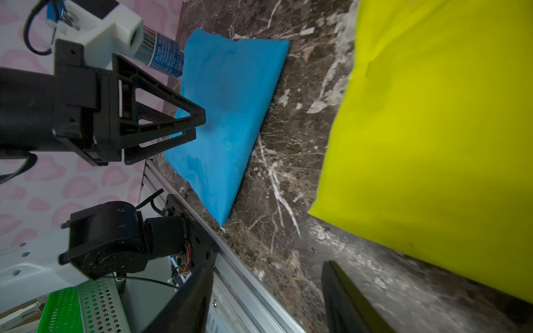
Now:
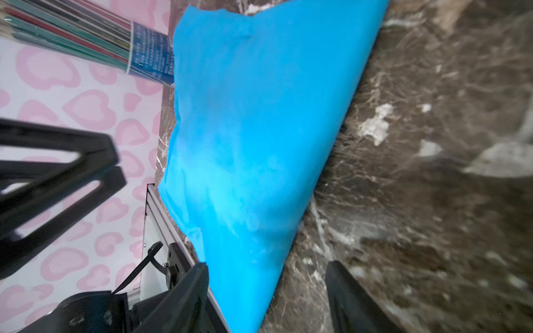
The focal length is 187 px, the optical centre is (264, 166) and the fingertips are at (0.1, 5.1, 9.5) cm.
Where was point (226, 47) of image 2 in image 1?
[220, 57]
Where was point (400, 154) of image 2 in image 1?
[291, 109]
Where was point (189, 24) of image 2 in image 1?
[197, 40]
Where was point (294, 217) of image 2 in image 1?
[249, 140]
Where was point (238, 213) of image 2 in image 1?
[222, 144]
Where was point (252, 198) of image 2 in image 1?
[229, 135]
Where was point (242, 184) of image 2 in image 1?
[224, 130]
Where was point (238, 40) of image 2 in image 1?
[227, 54]
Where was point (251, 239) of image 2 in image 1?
[227, 157]
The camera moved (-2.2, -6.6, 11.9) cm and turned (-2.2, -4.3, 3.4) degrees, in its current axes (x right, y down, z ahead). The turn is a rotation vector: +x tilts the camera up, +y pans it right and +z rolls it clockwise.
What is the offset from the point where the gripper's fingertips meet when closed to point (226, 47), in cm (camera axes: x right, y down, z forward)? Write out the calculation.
Match in image 1: (220, 57)
Lens distortion: small
Corrected for the turn = (220, 57) rotated by (2.2, 4.3, -3.4) degrees = (227, 51)
Disparity in y = 51 − 47 = 4 px, too small to triangulate
Depth ≈ 16.4 cm
Right of the camera ≈ -3.3 cm
Down from the camera ≈ -9.8 cm
From the fingertips = (right, down, depth) − fingertips = (-3.3, -9.8, 16.4) − (0.1, 5.1, 9.5) = (-3.4, -14.9, 6.9) cm
Is that point where the fingertips would close? no
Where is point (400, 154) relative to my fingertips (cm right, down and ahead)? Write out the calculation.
Match in image 1: (291, 109)
Lens distortion: small
Corrected for the turn = (291, 109) rotated by (2.2, 4.3, -3.4) degrees = (302, 98)
Disparity in x = 302 − 400 = -98 px
Pixels from centre = 302 − 264 = 38 px
Depth = (focal length × move right − pixels from centre × move ahead) / disparity = (187 × (-2.2) − 38 × 11.9) / (-98) = (-411.4 − 452.2) / (-98) = -863.6 / (-98) = 8.8 cm
Right of the camera = (x − centre x) × depth / focal length = (400 − 264) × 8.8 / 187 = 6.4 cm
Down from the camera = (y − centre y) × depth / focal length = (154 − 166) × 8.8 / 187 = -0.6 cm
From the fingertips = (right, down, depth) − fingertips = (6.4, -0.6, 8.8) − (0.1, 5.1, 9.5) = (6.3, -5.7, -0.7) cm
Is that point where the fingertips would close? no
